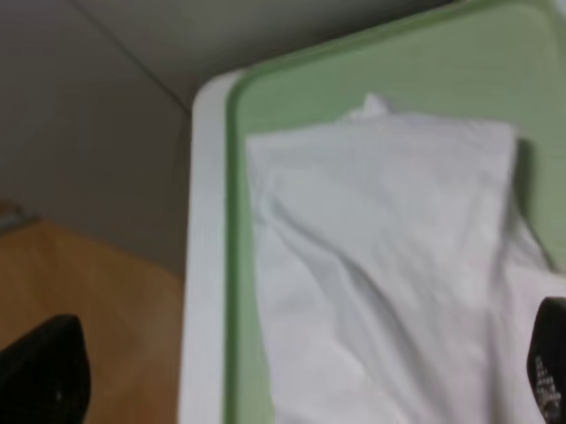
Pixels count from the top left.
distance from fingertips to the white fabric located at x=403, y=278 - 23.8 cm
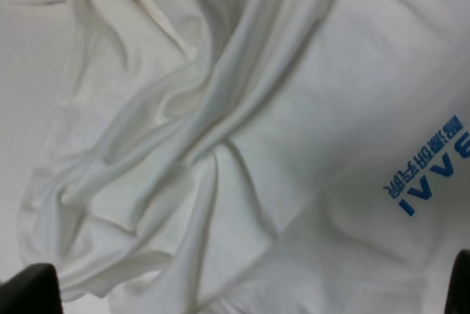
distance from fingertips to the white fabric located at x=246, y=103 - 17.1 cm
